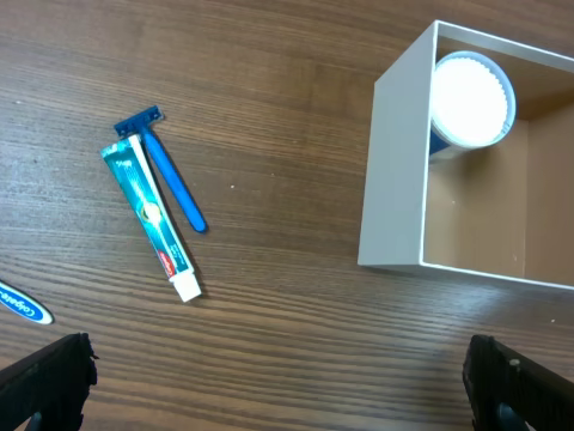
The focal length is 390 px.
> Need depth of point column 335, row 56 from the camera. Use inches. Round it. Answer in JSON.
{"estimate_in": 15}
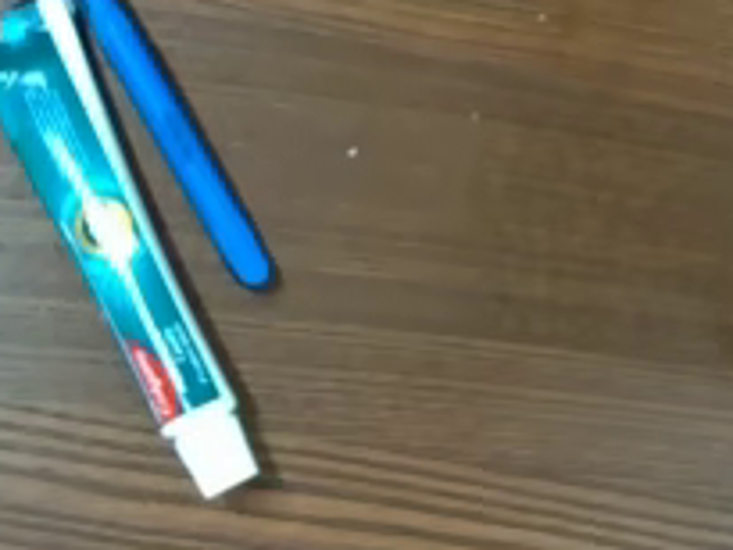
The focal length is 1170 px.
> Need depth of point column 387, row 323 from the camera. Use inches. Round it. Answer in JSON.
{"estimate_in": 13}
